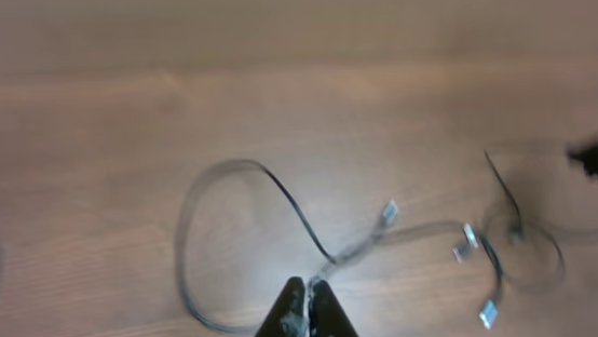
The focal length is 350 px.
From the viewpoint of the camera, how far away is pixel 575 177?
0.585 m

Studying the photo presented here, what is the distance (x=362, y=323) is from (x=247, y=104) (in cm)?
36.4

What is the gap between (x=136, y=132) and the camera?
1.714 ft

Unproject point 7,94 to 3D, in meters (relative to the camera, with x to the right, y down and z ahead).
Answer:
(-0.425, -0.108, 0.522)

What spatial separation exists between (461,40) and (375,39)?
173mm

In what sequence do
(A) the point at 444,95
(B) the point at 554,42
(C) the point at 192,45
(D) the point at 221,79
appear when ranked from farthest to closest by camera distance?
(B) the point at 554,42
(A) the point at 444,95
(D) the point at 221,79
(C) the point at 192,45

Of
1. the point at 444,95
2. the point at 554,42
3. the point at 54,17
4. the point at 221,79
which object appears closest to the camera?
the point at 54,17

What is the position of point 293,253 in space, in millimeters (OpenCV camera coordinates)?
(-8, 115, 477)

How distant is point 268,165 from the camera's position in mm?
526

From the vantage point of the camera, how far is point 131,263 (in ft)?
1.472

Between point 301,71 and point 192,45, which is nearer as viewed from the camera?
point 192,45

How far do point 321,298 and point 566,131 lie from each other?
73.9 centimetres

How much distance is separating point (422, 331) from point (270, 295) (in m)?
0.207

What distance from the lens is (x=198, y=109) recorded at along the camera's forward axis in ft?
1.803

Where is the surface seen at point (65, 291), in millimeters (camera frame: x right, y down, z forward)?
(-281, 148, 427)

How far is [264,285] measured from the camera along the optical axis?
1.496 feet

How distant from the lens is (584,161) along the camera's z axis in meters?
0.388

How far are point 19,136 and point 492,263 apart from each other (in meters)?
0.700

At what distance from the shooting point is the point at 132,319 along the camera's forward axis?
0.423 metres

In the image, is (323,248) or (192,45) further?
(192,45)

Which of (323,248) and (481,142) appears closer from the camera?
(323,248)

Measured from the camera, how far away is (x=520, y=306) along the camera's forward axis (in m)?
0.484

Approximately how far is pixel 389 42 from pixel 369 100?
0.109 metres
